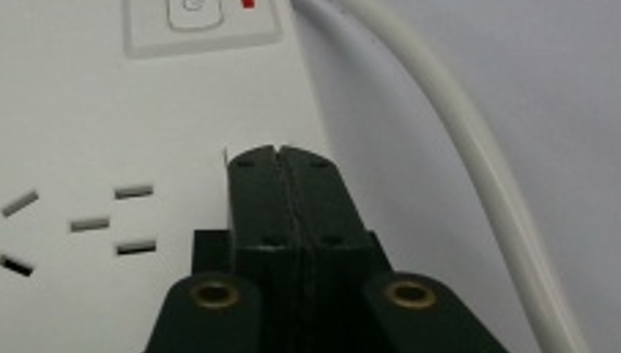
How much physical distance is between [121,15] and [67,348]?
0.278 feet

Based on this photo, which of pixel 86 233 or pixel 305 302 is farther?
pixel 86 233

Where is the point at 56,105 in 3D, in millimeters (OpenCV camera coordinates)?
(-57, -16, 127)

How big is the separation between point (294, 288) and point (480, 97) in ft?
0.368

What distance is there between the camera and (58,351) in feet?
0.320

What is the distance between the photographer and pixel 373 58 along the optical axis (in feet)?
0.582

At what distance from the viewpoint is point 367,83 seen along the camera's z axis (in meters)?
0.172

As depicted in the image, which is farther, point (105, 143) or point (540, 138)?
point (540, 138)

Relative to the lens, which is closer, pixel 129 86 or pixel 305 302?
pixel 305 302

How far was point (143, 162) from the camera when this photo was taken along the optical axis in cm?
12.0

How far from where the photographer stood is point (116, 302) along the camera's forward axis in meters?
0.103

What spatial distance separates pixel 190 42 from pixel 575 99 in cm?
10.6

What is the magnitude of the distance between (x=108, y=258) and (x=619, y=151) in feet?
0.427

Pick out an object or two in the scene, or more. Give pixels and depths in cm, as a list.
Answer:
- switch button (192, 6): 14.3 cm
- small red light (250, 1): 14.7 cm

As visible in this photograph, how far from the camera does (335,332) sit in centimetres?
7.7

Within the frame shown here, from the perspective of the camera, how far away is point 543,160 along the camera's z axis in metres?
0.160

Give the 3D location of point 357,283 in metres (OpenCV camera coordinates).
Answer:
(0.005, 0.013, 0.076)

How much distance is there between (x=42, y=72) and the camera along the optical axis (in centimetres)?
13.2
